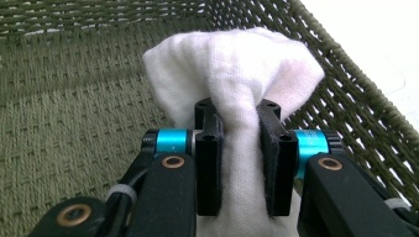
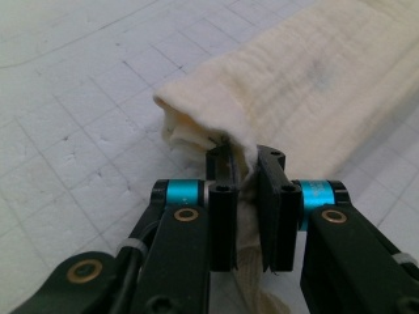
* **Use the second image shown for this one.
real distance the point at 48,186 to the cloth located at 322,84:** 133 mm
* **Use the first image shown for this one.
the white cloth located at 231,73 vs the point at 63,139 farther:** the point at 63,139
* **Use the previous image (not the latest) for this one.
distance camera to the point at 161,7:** 319 mm
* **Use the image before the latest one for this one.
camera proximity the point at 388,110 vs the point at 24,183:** the point at 388,110
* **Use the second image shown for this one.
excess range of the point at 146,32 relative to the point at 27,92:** 26 mm
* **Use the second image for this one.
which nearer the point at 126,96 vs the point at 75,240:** the point at 75,240
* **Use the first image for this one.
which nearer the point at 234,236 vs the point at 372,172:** the point at 234,236
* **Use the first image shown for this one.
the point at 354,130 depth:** 179 mm
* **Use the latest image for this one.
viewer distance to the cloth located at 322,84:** 140 mm
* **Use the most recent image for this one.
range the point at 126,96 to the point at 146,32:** 50 mm
